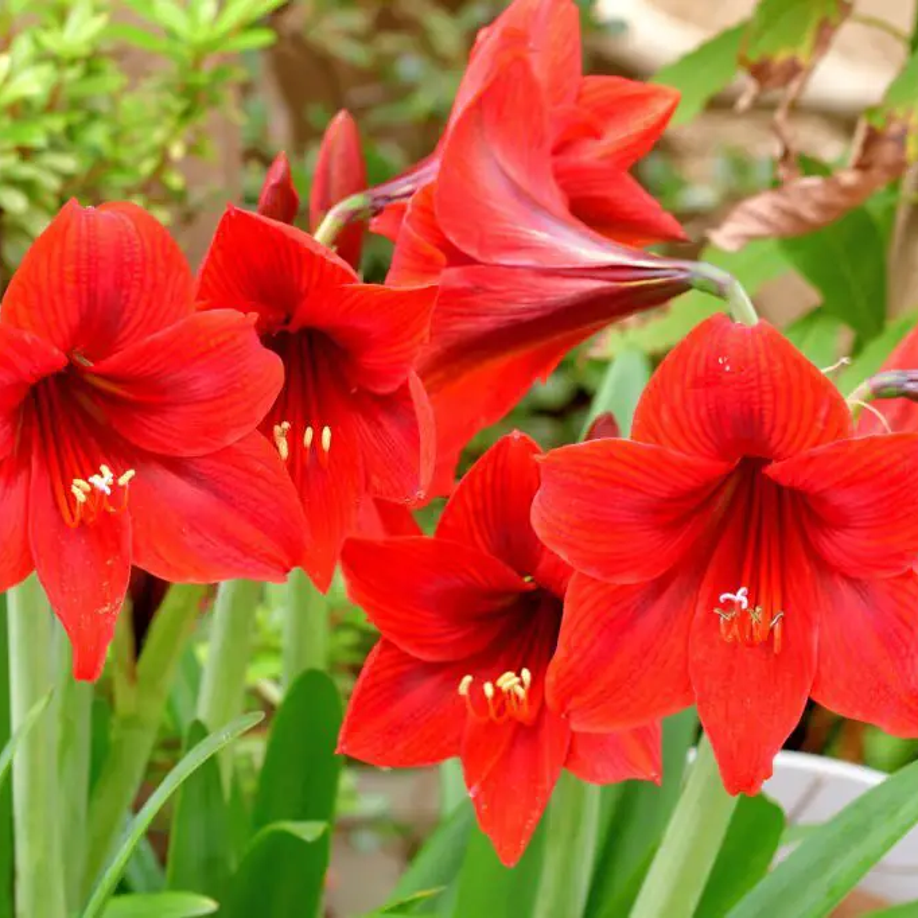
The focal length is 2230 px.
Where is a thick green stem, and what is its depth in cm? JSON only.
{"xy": [139, 722], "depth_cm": 85.2}
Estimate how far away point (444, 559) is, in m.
0.709
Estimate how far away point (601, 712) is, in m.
0.662
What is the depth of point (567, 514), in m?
0.639
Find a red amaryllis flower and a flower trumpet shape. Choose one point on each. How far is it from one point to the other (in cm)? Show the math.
Red amaryllis flower: pixel (745, 556), depth ≈ 66.4 cm
Flower trumpet shape: pixel (94, 434), depth ≈ 69.7 cm
Gap across the image ≈ 20.0 cm
Depth gap = 69.7 - 66.4 = 3.3 cm
Distance = √(gap across the image² + depth gap²) = √(20.0² + 3.3²) = 20.3 cm
